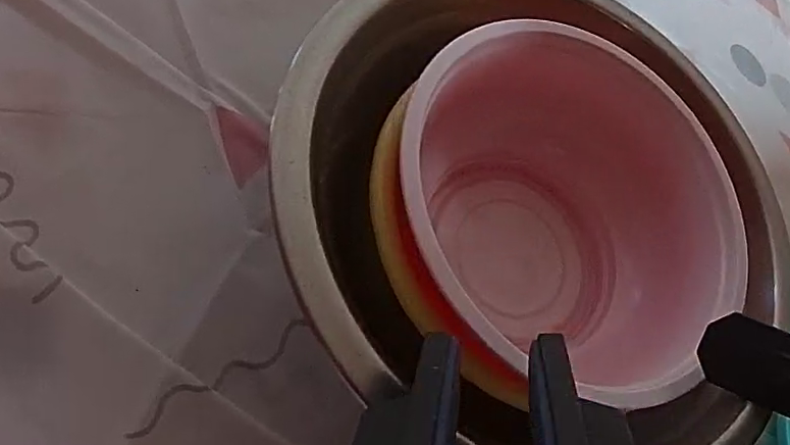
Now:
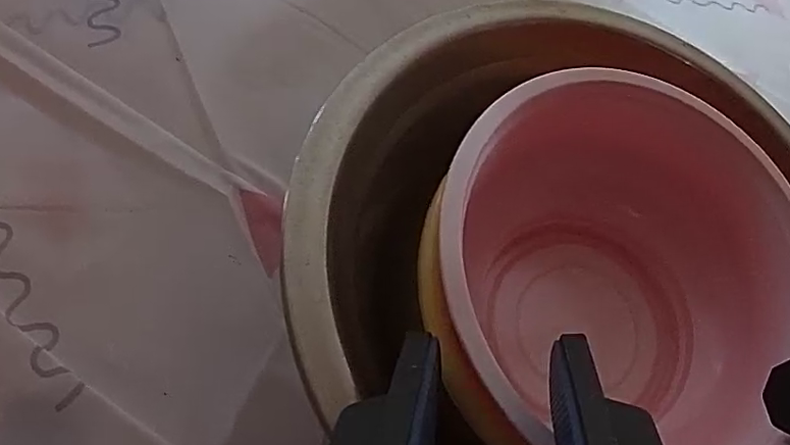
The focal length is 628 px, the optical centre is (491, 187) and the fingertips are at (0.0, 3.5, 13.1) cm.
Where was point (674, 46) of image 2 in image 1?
[623, 16]
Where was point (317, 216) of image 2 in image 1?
[300, 141]
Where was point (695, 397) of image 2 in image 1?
[614, 326]
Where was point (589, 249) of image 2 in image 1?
[525, 186]
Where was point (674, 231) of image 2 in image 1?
[605, 178]
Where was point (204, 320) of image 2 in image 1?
[178, 224]
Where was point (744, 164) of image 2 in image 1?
[678, 130]
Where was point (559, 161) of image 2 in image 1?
[506, 104]
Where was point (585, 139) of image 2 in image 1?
[532, 85]
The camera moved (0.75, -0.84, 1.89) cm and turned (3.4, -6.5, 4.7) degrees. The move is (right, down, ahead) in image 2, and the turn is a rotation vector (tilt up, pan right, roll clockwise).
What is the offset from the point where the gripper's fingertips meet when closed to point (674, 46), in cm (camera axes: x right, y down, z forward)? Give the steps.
Match in image 1: (623, 16)
Lens distortion: too large to triangulate
Depth by eye ≈ 19.9 cm
Right of the camera ≈ 6.1 cm
Down from the camera ≈ -4.7 cm
Offset = (right, down, depth) − fingertips = (6.1, -4.7, 19.9) − (0.0, 3.5, 13.1) = (6.1, -8.2, 6.8) cm
If I closed now, would that point be between the fingertips? no
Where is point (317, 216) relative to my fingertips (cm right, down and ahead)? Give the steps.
Match in image 1: (300, 141)
Lens distortion: small
Without the rotation = (300, 141) rotated by (-3.4, 6.5, -4.7) degrees = (374, 192)
Parallax in x = 374 − 317 = 57 px
Pixels from centre = 374 − 491 = -117 px
Depth = (focal length × move right − pixels from centre × move ahead) / parallax = (628 × 0.75 − (-117) × 1.89) / 57 = (471 − (-221.13)) / 57 = 692.13 / 57 = 12.1 cm
Right of the camera = (x − centre x) × depth / focal length = (317 − 491) × 12.1 / 628 = -3.4 cm
Down from the camera = (y − centre y) × depth / focal length = (216 − 187) × 12.1 / 628 = 0.6 cm
Offset = (right, down, depth) − fingertips = (-3.4, 0.6, 12.1) − (0.0, 3.5, 13.1) = (-3.4, -2.9, -1.0) cm
If I closed now, would that point be between the fingertips? no
